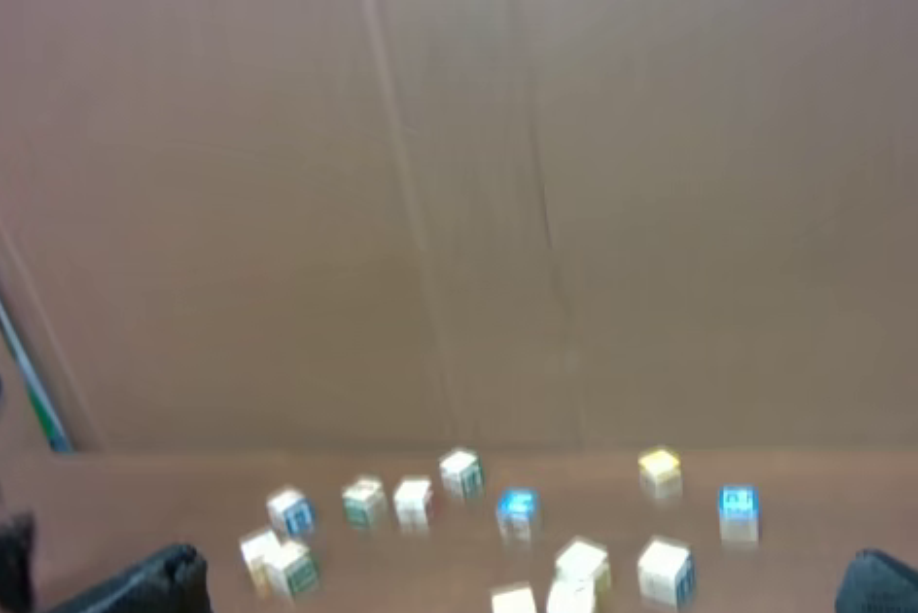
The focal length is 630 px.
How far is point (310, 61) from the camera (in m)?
0.595
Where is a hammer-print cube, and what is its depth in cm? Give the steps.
Position in the image: (292, 514)
Edge pixels: (273, 495), (310, 532)
Apparent size = √((310 - 273)² + (532 - 495)²) = 52 px
Actual size ≈ 5.3 cm
Depth = focal length × actual size / apparent size = 630 × 5.3 / 52 = 64.2 cm
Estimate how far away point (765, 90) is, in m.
0.507
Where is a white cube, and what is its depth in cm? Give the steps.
Position in the image: (668, 571)
Edge pixels: (666, 540), (666, 608)
Apparent size = 608 - 540 = 68 px
Actual size ≈ 4.8 cm
Depth = focal length × actual size / apparent size = 630 × 4.8 / 68 = 44.5 cm
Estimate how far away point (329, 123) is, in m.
0.616
